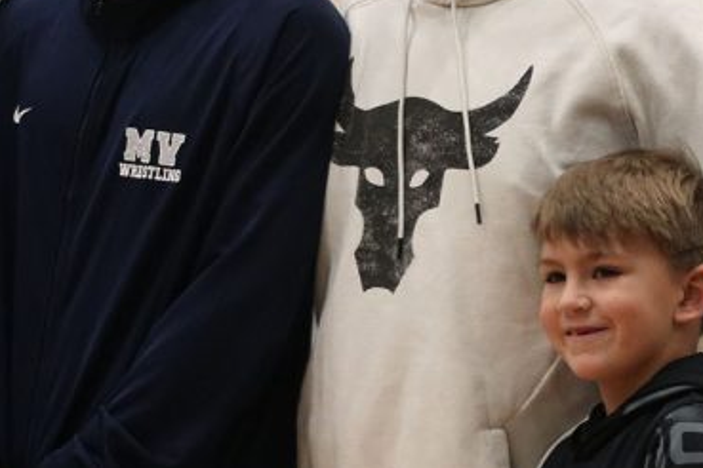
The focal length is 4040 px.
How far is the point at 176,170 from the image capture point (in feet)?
13.8

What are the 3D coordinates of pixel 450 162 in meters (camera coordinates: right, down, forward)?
(0.10, -0.07, 4.15)

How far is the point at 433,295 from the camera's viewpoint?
407 centimetres

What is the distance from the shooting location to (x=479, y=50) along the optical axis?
13.9ft

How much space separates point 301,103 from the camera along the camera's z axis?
426 centimetres

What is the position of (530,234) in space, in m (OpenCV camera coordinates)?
(0.18, 0.00, 4.11)

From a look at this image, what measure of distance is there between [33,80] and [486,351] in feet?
2.22

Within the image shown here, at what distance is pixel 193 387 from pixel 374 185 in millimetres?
306

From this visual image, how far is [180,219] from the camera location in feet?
13.8

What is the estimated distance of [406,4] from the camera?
4.38 meters

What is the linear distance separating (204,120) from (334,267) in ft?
0.67

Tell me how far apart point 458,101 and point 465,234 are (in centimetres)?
16

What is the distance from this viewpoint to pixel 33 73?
4.45 meters

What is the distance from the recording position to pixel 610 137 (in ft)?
13.7

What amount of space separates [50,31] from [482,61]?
55 centimetres

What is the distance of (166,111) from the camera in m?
4.24

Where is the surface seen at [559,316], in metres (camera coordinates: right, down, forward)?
(0.20, 0.08, 3.95)

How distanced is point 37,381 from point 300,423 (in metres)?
0.28
